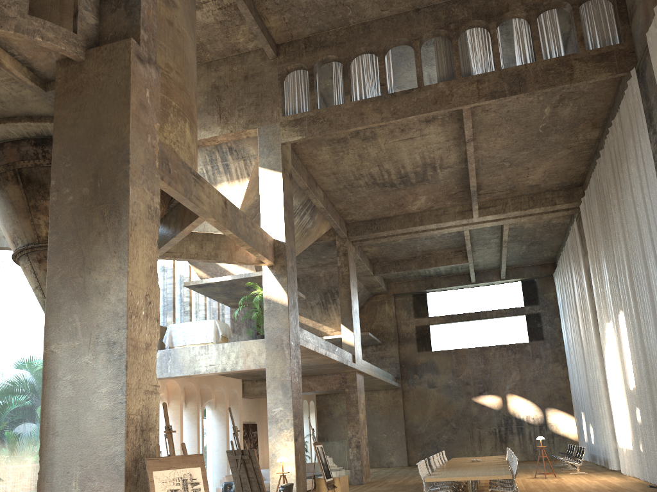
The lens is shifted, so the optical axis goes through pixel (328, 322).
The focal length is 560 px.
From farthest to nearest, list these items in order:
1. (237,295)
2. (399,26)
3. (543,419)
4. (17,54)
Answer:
(543,419), (237,295), (399,26), (17,54)

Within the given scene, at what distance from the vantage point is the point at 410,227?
20212mm

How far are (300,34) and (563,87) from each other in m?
6.46

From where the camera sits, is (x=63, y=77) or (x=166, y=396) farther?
(x=166, y=396)

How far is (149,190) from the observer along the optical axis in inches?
266

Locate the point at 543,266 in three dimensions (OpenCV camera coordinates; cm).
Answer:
(1052, -271, 2755)

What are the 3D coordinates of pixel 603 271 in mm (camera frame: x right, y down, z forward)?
(8007, -1464, 16421)

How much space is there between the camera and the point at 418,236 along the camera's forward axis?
21.1 m

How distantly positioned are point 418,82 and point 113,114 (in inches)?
337

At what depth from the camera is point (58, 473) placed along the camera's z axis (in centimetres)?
597

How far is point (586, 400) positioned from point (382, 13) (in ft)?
51.8

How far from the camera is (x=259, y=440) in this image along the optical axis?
22182mm

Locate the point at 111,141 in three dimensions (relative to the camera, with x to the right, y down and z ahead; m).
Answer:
(-2.52, -2.10, 6.57)

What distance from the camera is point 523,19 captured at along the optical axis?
13045 mm

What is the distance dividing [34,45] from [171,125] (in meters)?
2.83

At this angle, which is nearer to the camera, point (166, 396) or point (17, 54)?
point (17, 54)

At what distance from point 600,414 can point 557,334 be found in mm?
8397

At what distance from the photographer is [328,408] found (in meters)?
29.3

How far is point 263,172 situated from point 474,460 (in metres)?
9.33

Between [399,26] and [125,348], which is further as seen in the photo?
[399,26]

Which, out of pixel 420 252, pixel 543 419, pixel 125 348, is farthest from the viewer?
pixel 543 419

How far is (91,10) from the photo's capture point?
7114 millimetres

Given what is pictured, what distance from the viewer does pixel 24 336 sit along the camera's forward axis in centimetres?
5039
